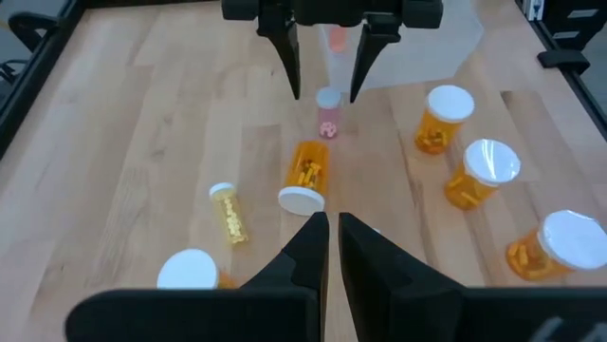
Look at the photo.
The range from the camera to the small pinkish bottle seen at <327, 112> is 32.5 cm.
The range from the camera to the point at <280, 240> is 30.5 cm.
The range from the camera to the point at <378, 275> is 6.4 cm.
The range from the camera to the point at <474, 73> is 40.8 cm.
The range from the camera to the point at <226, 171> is 35.0 cm.
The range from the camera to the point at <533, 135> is 35.4 cm.
